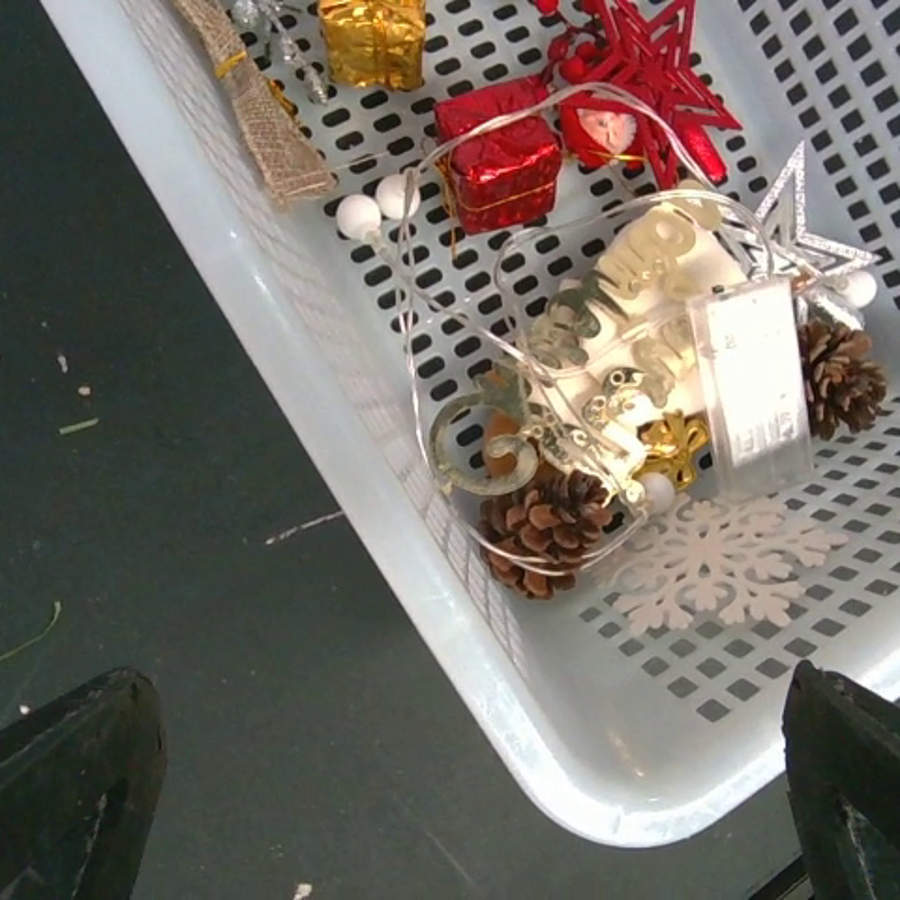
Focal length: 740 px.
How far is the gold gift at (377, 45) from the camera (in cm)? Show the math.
Actual size ≈ 3.2 cm
Edges: (327, 45), (422, 45)
Size in the image = 422 - 327 = 95 px
Distance from the camera = focal length * actual size / size in the image = 740 * 3.2 / 95 = 24.9 cm
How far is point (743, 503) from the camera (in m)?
0.267
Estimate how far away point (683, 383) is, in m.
0.266
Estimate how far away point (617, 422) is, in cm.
26.0
